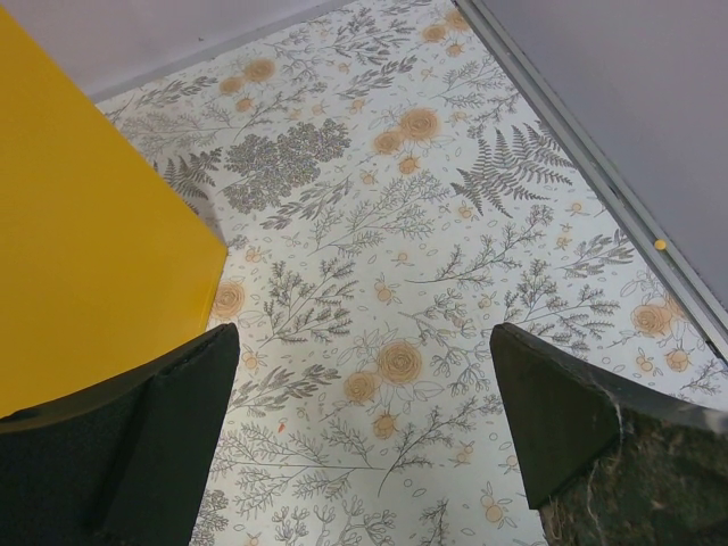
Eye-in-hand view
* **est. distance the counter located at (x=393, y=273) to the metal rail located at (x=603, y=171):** 247 mm
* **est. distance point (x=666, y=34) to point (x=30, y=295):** 494 mm
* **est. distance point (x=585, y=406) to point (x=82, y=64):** 684 mm
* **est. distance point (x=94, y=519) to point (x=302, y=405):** 329 mm
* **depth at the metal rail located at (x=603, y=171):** 459 mm
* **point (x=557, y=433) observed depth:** 101 mm
